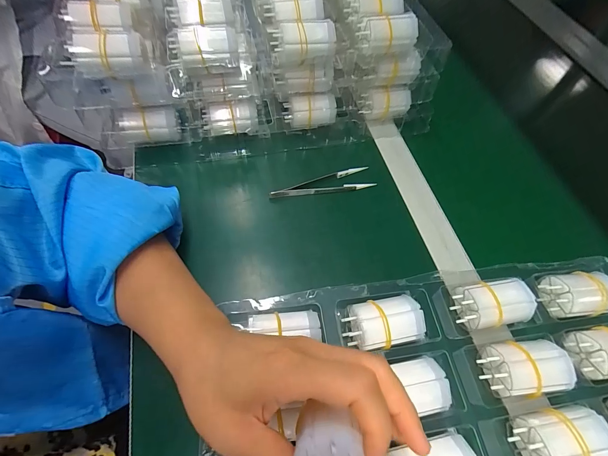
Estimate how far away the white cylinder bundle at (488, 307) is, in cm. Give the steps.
Opposite edges: (450, 309), (535, 295)
Actual size across the line of sight ≈ 7.7 cm
Apparent size = √((535 - 450)² + (309 - 295)²) = 86 px
Focal length ≈ 300 px
Distance from the camera = focal length · actual size / apparent size = 300 · 7.7 / 86 = 26.9 cm
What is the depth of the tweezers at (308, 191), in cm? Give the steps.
Opposite edges: (270, 197), (374, 183)
Actual size across the line of sight ≈ 12.3 cm
Apparent size = √((374 - 270)² + (197 - 183)²) = 105 px
Distance from the camera = focal length · actual size / apparent size = 300 · 12.3 / 105 = 35.1 cm
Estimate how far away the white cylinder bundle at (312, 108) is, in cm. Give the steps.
Opposite edges: (288, 110), (337, 110)
Actual size across the line of sight ≈ 6.1 cm
Apparent size = 337 - 288 = 49 px
Distance from the camera = focal length · actual size / apparent size = 300 · 6.1 / 49 = 37.3 cm
